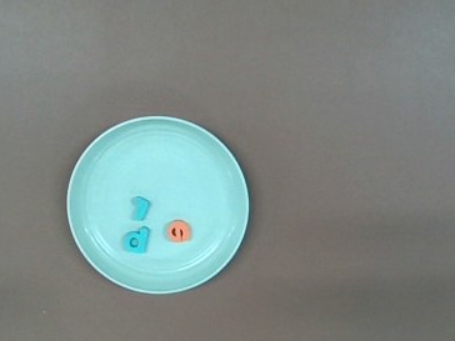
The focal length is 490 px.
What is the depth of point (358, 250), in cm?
56.5
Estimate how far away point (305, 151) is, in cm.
53.9
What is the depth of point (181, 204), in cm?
54.7
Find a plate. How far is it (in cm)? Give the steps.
Pixel: (158, 191)
Opposite edges: (68, 204), (248, 204)
Apparent span = 248 - 68 = 180 px
Real span: about 19.7 cm
Depth = focal length * real span / apparent span = 490 * 19.7 / 180 = 53.6 cm
